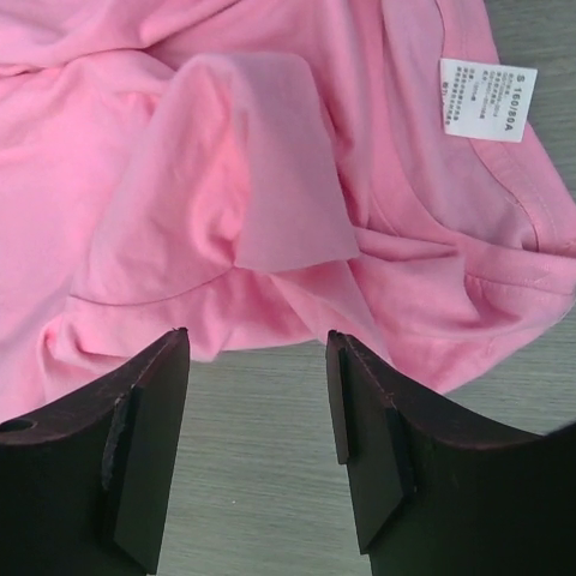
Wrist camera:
Please estimate the fingertips' distance from the pink cloth at pixel (103, 239). In centimeters, please.
=> 9.8 cm
